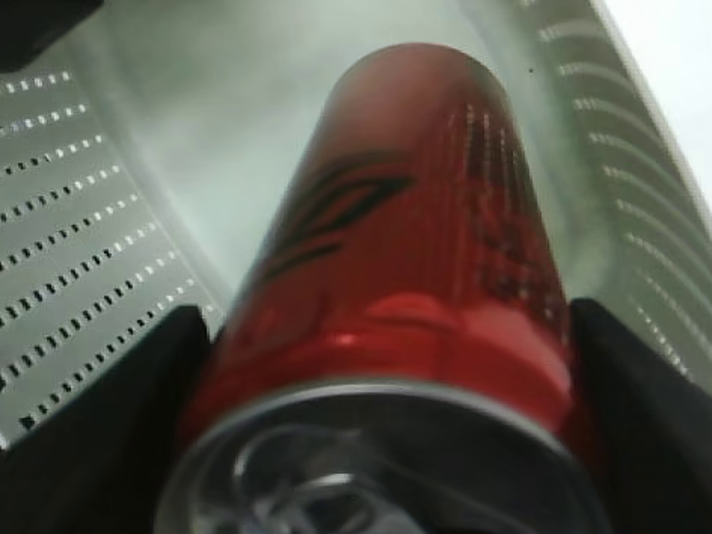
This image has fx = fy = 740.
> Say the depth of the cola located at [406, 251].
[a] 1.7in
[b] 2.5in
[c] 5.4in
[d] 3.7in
[d] 3.7in
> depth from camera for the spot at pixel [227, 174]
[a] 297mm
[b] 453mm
[a] 297mm
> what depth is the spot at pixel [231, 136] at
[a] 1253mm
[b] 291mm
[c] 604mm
[b] 291mm
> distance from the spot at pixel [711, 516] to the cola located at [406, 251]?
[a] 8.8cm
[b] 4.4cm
[b] 4.4cm
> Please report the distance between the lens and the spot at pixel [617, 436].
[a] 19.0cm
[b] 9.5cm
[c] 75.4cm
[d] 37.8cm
[b] 9.5cm
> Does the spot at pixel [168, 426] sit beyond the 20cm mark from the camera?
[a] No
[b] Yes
[a] No
